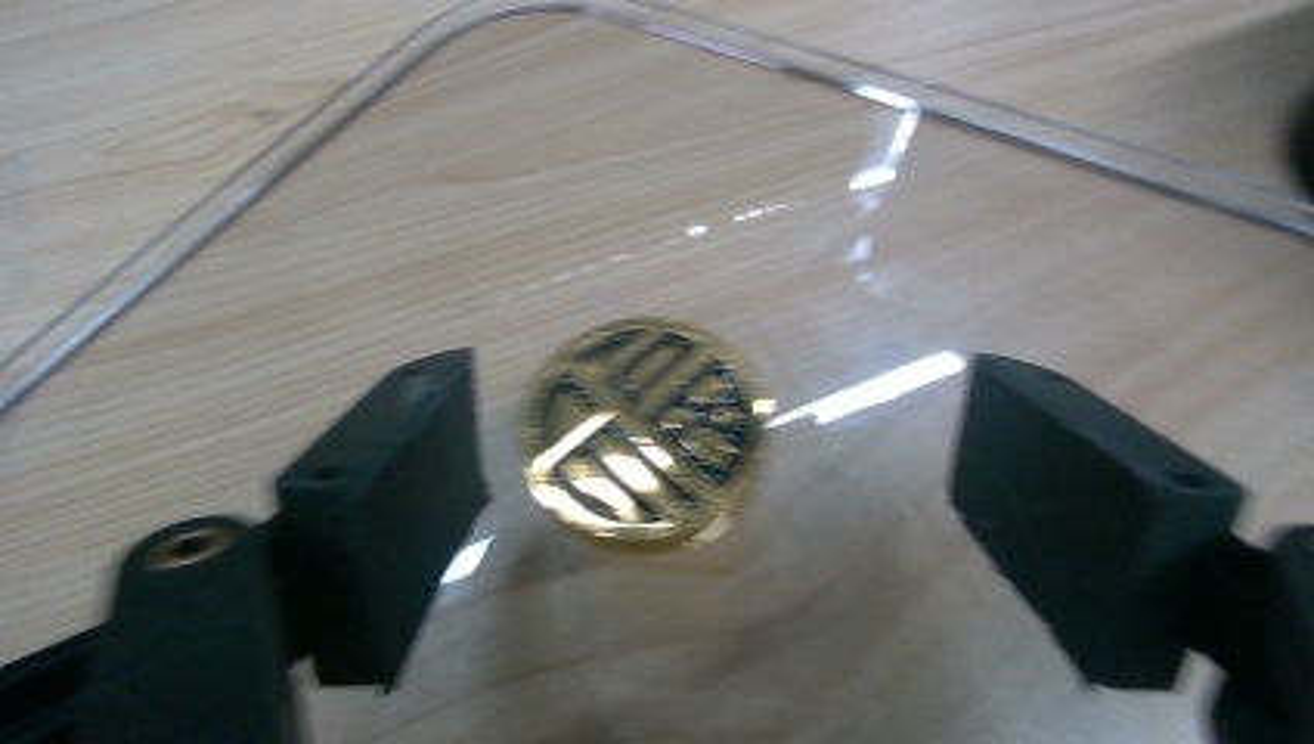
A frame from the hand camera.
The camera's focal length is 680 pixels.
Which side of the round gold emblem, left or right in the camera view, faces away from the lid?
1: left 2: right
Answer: 1
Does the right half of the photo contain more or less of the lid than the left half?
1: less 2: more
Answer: 2
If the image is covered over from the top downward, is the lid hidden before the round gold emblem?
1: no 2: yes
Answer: 2
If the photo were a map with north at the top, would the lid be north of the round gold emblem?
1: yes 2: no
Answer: 1
